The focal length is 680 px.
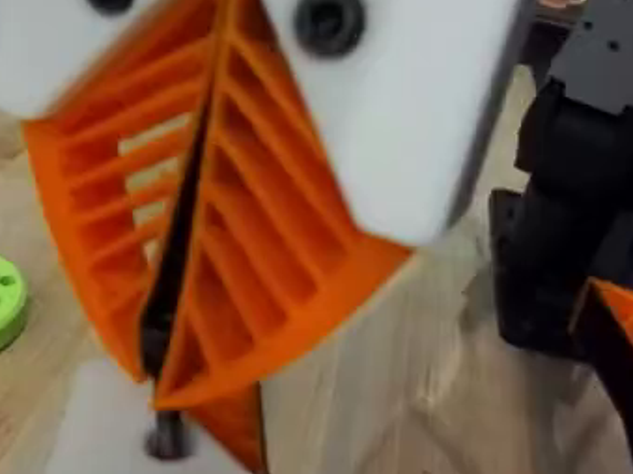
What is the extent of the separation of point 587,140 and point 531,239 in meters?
0.08

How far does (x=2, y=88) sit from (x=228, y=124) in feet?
0.17

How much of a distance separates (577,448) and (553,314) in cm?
10.4

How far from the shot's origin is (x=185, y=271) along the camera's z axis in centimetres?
14.8

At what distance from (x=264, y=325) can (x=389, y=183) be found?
40mm

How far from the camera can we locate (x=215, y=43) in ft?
0.43

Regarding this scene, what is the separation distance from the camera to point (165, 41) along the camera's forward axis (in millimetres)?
135

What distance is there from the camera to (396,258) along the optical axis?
0.400 feet

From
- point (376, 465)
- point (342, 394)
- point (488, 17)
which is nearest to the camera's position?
point (488, 17)

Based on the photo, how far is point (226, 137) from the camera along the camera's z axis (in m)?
0.13

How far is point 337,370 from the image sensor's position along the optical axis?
0.39m

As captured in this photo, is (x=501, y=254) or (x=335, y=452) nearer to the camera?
(x=335, y=452)

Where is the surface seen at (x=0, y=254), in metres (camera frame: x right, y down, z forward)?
(-0.203, 0.011, 0.424)

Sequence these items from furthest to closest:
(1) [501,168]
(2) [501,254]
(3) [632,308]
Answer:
1. (1) [501,168]
2. (2) [501,254]
3. (3) [632,308]

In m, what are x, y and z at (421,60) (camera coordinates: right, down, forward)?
(0.016, -0.027, 0.108)

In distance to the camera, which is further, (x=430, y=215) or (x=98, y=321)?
(x=98, y=321)

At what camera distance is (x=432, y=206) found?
4.39 inches

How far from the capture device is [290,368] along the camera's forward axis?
0.39 meters

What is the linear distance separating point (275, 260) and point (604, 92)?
34.2 centimetres

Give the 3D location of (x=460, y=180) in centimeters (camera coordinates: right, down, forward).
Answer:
(2.3, -0.9, 11.1)

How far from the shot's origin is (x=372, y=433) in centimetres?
36.0

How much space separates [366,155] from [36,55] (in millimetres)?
73

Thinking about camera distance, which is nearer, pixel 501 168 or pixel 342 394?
pixel 342 394
